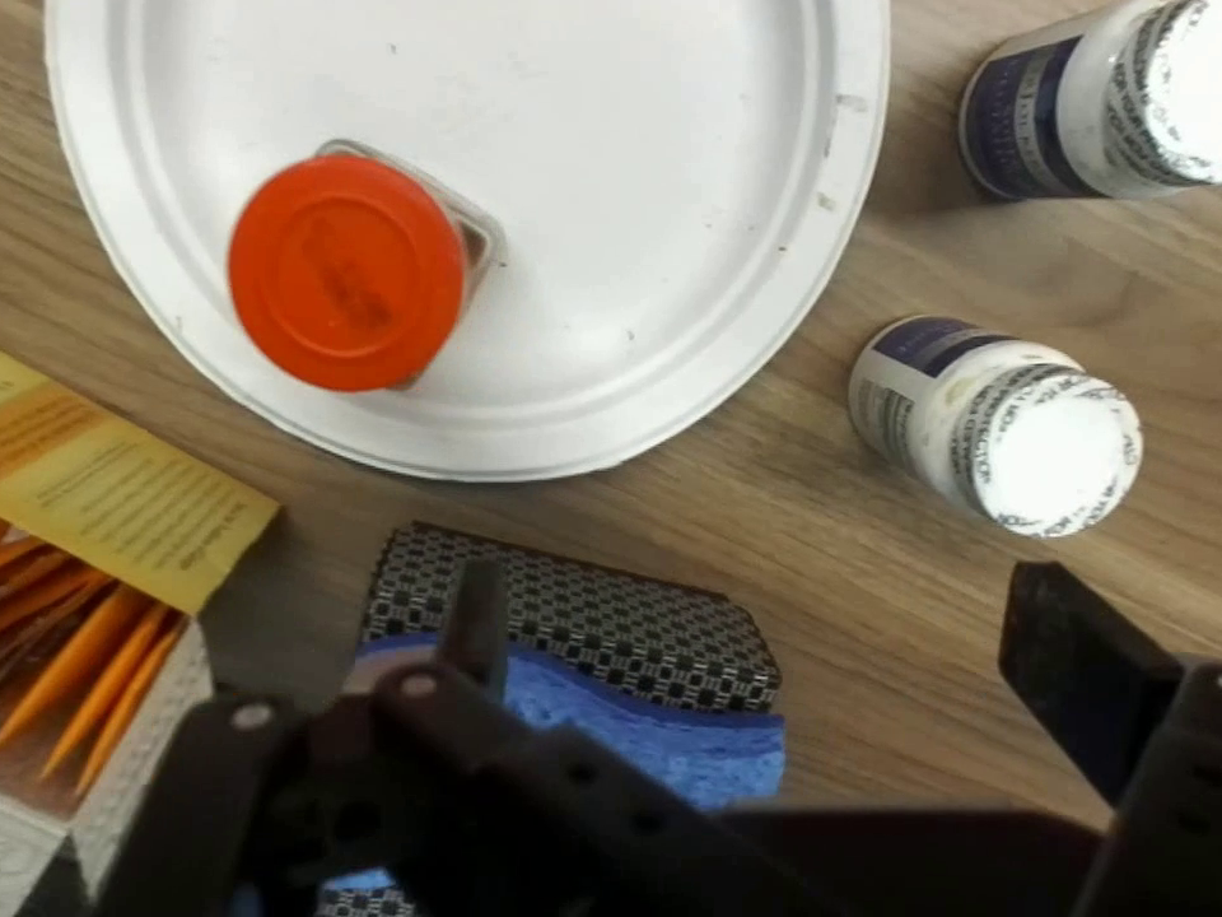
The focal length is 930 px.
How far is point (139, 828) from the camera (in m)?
0.090
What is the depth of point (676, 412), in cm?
27.4
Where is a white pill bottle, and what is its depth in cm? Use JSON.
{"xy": [1153, 99], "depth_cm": 19.4}
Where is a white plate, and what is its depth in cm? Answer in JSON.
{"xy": [649, 125], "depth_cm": 26.9}
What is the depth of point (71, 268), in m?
0.274
